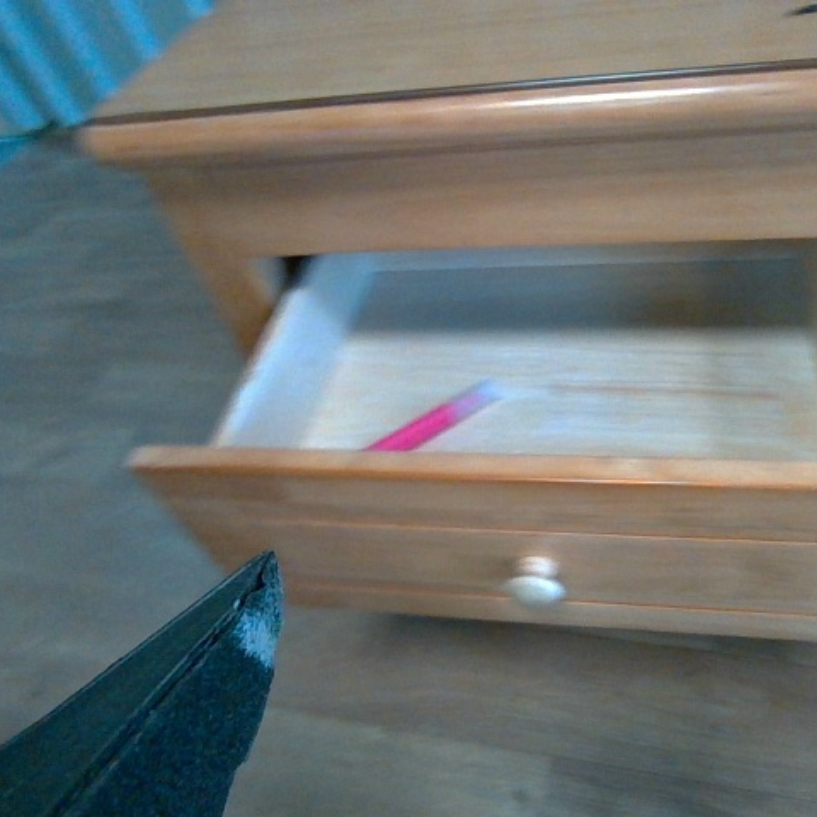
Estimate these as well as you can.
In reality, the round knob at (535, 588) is 3 centimeters wide.
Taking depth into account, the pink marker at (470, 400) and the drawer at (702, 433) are 15 centimeters apart.
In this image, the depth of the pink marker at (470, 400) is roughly 44 centimeters.
